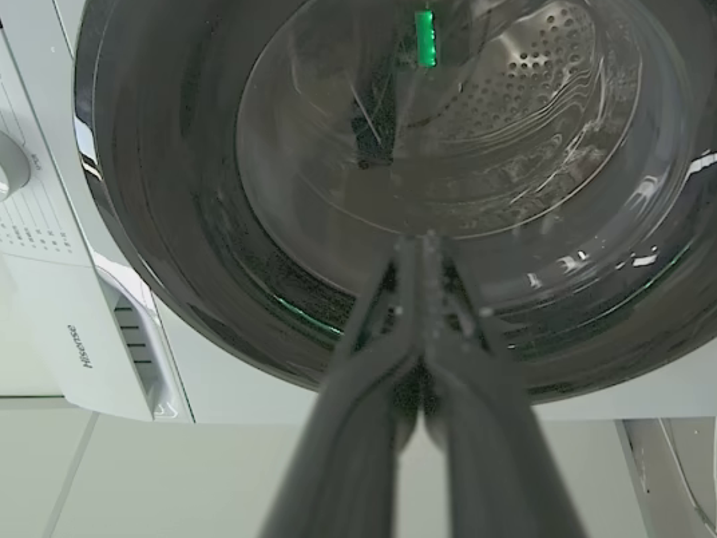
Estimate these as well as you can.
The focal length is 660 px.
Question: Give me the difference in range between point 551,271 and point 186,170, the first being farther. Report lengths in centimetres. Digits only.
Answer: 10.2

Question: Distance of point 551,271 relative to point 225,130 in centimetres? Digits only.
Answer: 28.4

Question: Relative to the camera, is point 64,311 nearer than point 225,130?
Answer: No

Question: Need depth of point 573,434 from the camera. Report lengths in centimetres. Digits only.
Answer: 155.9

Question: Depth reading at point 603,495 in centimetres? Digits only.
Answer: 146.0

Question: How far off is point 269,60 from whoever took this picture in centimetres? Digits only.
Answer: 38.8

